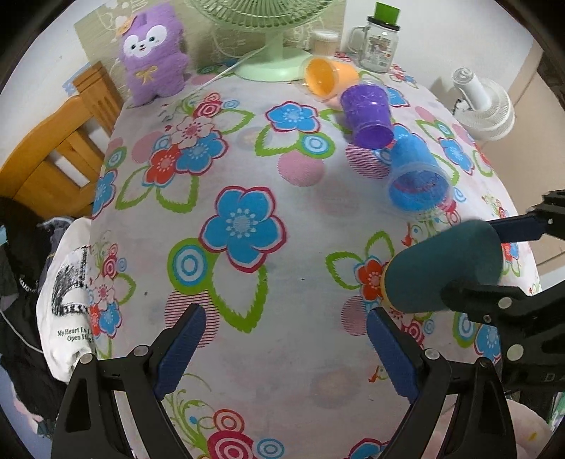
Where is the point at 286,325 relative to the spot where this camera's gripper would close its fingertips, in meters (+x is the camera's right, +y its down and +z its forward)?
(0.002, 0.036, 0.053)

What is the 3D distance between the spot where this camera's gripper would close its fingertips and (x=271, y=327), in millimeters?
66

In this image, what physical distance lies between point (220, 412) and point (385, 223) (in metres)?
0.256

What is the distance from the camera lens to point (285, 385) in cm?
16.5

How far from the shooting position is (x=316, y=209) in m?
0.222

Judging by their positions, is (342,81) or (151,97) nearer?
(342,81)

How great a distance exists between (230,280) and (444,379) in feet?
0.600

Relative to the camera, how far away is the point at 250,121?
0.269m

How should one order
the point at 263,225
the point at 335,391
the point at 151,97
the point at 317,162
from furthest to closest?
the point at 151,97, the point at 317,162, the point at 263,225, the point at 335,391

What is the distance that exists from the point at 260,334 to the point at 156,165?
9.90 inches

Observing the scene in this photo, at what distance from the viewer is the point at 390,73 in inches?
13.95

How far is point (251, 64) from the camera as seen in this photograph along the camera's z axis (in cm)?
30.7

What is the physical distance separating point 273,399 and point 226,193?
8.44 inches

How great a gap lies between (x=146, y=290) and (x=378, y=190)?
281 mm

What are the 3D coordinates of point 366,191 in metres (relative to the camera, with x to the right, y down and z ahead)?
(0.094, -0.062, 0.230)

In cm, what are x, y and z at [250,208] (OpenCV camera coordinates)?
(-3.5, -3.9, 22.2)

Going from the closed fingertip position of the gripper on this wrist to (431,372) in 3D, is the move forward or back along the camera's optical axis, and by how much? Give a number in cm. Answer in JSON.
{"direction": "back", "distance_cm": 7.5}

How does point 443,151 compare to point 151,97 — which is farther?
point 151,97

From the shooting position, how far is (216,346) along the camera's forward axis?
0.578 ft

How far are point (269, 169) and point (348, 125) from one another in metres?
0.140

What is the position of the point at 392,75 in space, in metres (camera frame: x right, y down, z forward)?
(0.260, -0.410, 0.352)

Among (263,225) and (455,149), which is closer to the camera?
(263,225)

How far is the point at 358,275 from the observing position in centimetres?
19.9

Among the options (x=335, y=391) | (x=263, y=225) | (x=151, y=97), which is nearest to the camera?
(x=335, y=391)

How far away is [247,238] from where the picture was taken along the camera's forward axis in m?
0.210

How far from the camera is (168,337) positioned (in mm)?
79

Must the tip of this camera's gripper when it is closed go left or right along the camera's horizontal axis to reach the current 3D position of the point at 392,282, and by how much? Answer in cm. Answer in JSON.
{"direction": "right", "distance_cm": 9.0}
